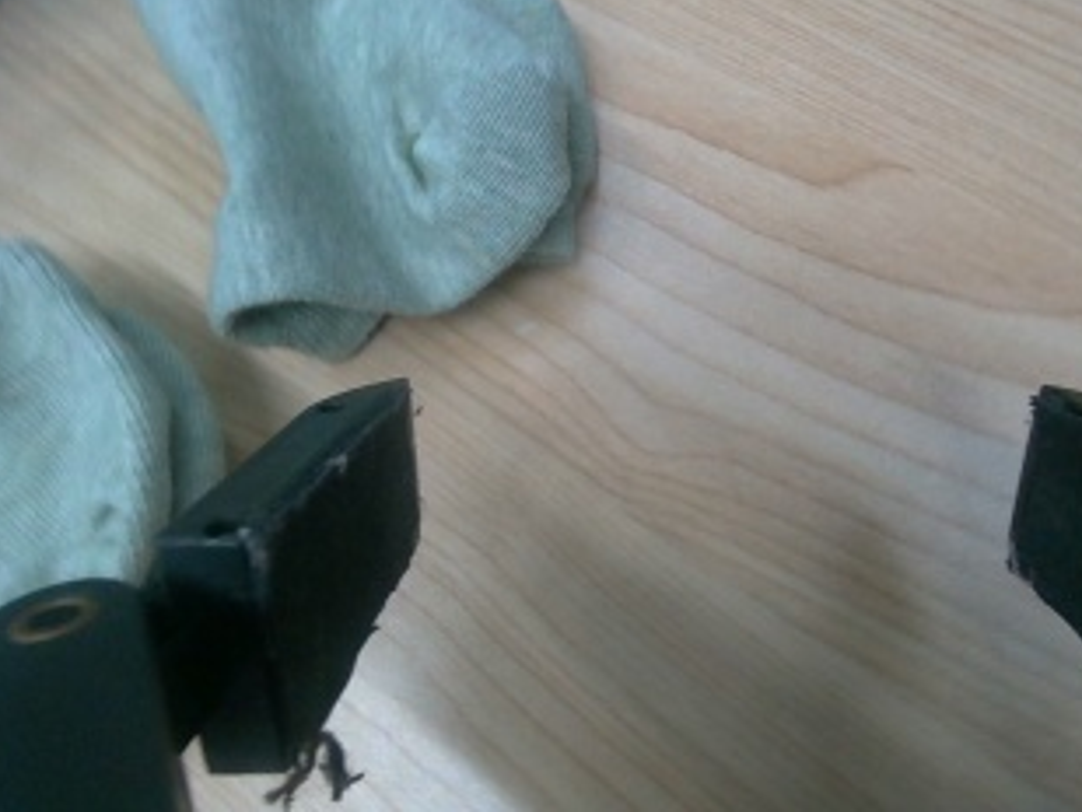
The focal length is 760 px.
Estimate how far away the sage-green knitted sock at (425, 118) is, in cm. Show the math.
Actual size: about 6.5 cm
Endpoints: (228, 167), (582, 81)
Apparent size = sqrt((582 - 228)^2 + (167 - 81)^2) = 364 px
Distance = focal length * actual size / apparent size = 760 * 6.5 / 364 = 13.6 cm
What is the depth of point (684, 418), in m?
0.132
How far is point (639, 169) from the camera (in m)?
0.150
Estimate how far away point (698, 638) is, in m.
0.120
